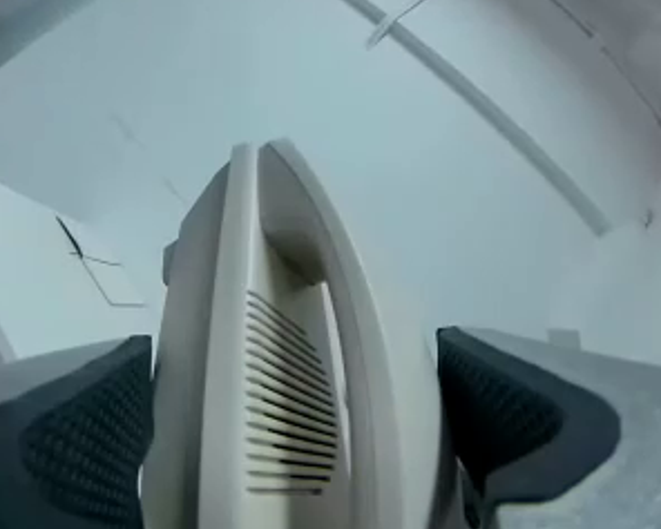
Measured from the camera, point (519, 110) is 119.7 cm away.
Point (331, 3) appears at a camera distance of 119.6 cm.
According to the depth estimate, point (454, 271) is 113.2 cm from the camera.
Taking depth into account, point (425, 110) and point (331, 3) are 66.4 cm apart.
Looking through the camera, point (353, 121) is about 113.5 cm away.
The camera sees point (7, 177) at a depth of 89.9 cm.
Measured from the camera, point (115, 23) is 102.6 cm away.
